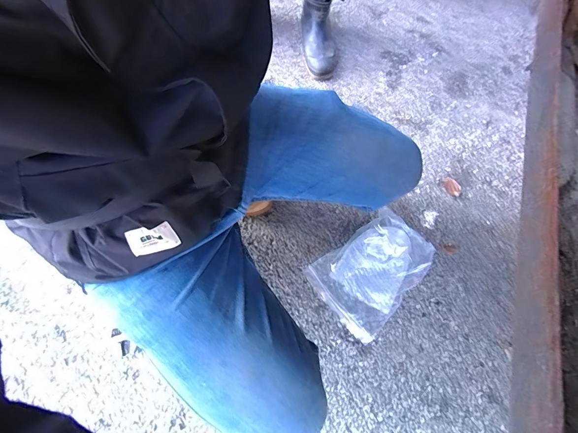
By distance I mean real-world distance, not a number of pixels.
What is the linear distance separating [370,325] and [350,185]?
318mm

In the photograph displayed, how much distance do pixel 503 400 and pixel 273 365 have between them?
51.3cm

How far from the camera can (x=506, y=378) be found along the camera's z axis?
610 millimetres

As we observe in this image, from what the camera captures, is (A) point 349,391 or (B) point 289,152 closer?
(B) point 289,152

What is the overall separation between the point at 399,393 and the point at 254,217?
47.1cm

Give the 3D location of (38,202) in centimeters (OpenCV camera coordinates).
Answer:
(-17.7, -1.0, 21.9)

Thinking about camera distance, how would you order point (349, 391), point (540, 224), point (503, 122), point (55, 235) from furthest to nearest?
1. point (503, 122)
2. point (349, 391)
3. point (55, 235)
4. point (540, 224)

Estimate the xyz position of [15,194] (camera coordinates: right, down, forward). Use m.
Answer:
(-0.180, -0.014, 0.203)

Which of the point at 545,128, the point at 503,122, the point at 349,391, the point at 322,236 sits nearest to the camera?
the point at 545,128

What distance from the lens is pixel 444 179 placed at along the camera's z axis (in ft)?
2.498

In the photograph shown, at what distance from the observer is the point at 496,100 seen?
85.0 centimetres

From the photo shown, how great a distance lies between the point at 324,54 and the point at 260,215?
19.03 inches

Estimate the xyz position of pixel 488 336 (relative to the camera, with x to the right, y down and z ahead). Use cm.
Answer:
(40.9, 24.6, 63.7)

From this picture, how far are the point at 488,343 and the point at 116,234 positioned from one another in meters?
0.704

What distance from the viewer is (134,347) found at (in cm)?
63.3

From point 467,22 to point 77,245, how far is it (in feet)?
3.830

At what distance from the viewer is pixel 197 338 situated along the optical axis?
1.182ft

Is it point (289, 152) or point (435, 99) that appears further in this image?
point (435, 99)

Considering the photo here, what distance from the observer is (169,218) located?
326 mm

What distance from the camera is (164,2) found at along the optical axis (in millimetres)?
217

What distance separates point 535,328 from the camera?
0.166 meters

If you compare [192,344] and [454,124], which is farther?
[454,124]

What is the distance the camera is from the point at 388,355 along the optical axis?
0.625 meters
